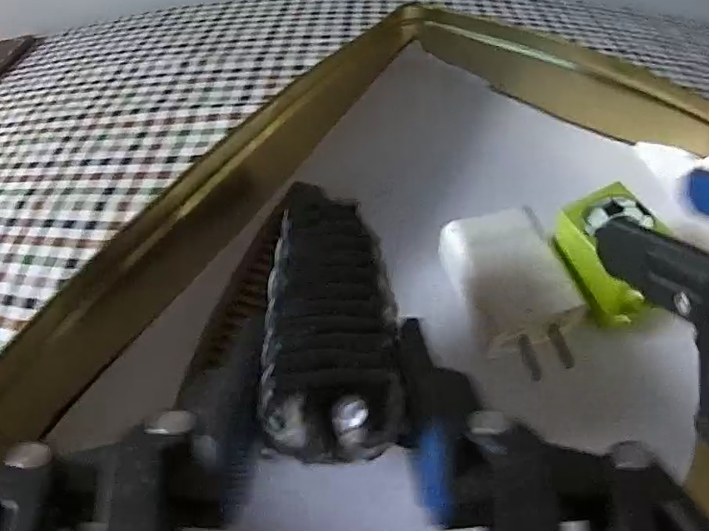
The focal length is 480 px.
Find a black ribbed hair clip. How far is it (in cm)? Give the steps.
Position in the image: (329, 295)
Opposite edges: (264, 324), (397, 324)
Size in the image = 397 - 264 = 133 px
Physical size ≈ 2.6 cm
Distance from the camera = focal length · physical size / size in the image = 480 · 2.6 / 133 = 9.4 cm
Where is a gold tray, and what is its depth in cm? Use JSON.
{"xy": [157, 225], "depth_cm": 14.7}
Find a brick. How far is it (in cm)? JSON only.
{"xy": [595, 249], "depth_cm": 13.3}
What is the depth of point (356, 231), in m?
0.113
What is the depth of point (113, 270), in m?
0.136
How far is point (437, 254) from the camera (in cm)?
17.6
